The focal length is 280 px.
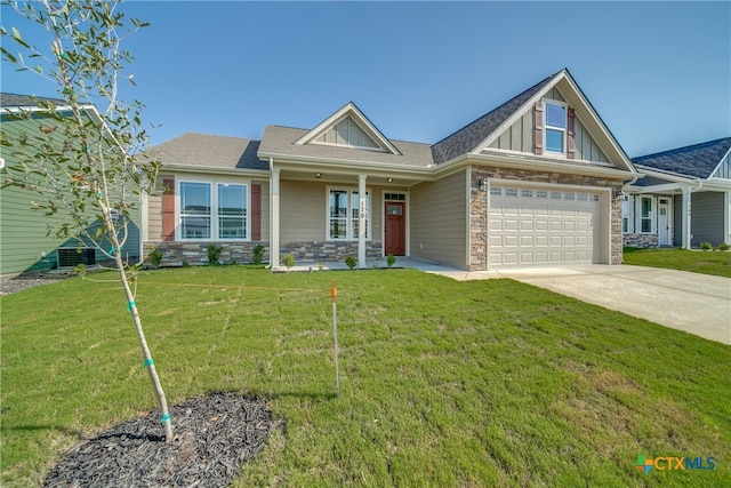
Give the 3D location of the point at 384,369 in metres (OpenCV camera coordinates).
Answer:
(0.20, 1.36, 3.05)

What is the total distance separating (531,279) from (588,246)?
4664 mm

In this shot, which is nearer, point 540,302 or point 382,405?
point 382,405

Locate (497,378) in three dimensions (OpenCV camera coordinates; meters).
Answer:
(1.36, 1.39, 2.91)

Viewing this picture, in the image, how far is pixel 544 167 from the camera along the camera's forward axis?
9.02 meters

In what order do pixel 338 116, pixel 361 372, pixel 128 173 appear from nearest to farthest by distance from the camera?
pixel 128 173
pixel 361 372
pixel 338 116

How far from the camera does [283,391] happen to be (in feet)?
8.76

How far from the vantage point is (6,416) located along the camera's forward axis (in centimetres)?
231

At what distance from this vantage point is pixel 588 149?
10180 millimetres

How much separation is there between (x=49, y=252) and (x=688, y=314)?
1620 cm

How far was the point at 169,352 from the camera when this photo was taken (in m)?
3.38

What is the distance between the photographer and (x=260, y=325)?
423 centimetres

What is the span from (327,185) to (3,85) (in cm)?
825

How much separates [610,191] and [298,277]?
11155 millimetres

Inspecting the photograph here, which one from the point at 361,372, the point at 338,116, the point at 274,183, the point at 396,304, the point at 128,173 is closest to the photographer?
the point at 128,173

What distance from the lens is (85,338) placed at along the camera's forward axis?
3.80 m

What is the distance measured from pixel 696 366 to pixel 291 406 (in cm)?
447

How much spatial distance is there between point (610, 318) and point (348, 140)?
935 cm

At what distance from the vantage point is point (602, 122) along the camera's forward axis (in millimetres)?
9719

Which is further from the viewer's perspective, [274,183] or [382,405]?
[274,183]

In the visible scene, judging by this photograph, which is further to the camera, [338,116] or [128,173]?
[338,116]

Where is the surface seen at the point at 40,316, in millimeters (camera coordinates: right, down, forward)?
(-5339, 1182, 4629)

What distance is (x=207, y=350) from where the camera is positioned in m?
3.46
